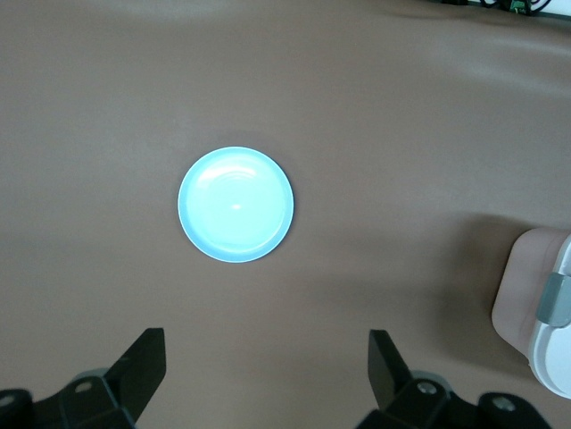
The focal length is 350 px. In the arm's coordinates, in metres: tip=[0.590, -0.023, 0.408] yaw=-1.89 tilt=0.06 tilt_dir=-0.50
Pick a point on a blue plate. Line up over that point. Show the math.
Blue plate: at (235, 196)
Where the gripper would land: (280, 248)
Gap right in the image: about -0.071 m
Gap up in the image: about 0.087 m
Image right, in the arm's axes = (cos(yaw), sin(yaw)) = (cos(-1.89), sin(-1.89)) = (-0.314, -0.949)
Image up, in the arm's axes = (-sin(yaw), cos(yaw)) = (0.949, -0.314)
Move = gap right * image right + gap up * image up = -0.071 * (-0.314, -0.949) + 0.087 * (0.949, -0.314) = (0.105, 0.040) m
New position = tip + move = (0.590, -0.023) + (0.105, 0.040) = (0.695, 0.017) m
Distance to move = sqrt(0.105^2 + 0.040^2) = 0.112 m
Already lined up (within 0.02 m)? 0.112 >= 0.02, so no
